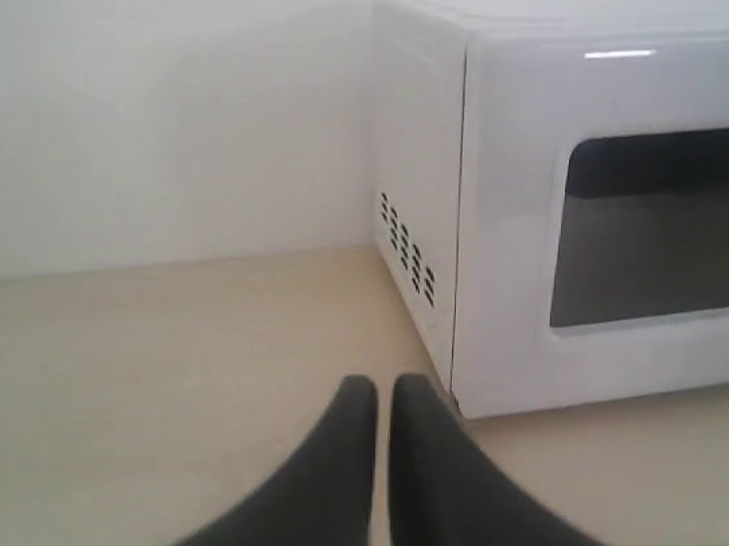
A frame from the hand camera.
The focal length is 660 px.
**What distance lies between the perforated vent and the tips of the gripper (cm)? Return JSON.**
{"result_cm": 37.7}

